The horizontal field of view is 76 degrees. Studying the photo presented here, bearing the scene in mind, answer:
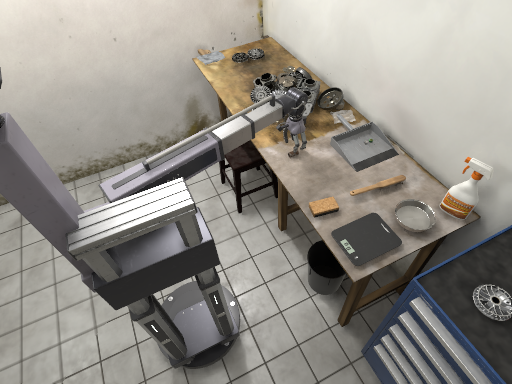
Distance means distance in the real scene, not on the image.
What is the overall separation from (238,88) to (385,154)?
3.124 ft

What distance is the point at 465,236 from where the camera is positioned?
141.9 cm

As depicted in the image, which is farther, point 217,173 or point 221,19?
point 217,173

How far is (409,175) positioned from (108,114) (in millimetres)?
2071

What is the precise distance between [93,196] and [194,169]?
177.8 cm

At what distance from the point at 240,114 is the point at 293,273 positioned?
1.215 m

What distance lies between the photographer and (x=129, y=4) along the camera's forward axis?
199.2 centimetres

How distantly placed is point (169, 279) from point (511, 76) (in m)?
1.266

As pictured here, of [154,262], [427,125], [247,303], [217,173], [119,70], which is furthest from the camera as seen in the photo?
[217,173]

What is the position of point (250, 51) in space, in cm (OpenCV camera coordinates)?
(-3.7, -95.2, 221.6)

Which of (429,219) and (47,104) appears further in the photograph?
(47,104)

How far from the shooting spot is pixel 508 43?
39.10 inches

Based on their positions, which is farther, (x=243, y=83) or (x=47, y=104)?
(x=47, y=104)

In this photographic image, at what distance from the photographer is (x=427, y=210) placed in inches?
51.40

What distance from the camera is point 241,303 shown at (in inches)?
76.46

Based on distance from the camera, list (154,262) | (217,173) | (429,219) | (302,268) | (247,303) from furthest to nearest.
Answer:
(217,173) > (302,268) > (247,303) > (429,219) > (154,262)

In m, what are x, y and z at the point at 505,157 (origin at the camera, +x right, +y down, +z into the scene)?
(0.862, -0.119, 1.130)

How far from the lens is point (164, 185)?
0.927 meters

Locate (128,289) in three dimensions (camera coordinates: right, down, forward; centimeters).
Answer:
(-39.9, 30.5, 102.4)

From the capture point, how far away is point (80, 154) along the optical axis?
8.306 ft

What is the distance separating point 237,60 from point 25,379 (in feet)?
7.229

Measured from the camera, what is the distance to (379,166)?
59.35 inches

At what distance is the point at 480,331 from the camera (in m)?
0.965
